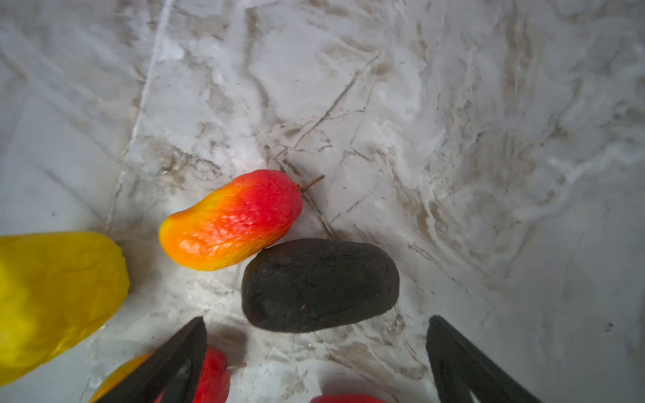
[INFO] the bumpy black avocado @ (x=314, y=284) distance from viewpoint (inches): 5
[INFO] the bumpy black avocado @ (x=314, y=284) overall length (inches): 4
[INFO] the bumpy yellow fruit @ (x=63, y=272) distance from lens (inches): 4
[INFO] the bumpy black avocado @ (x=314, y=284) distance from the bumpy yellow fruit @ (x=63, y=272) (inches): 5
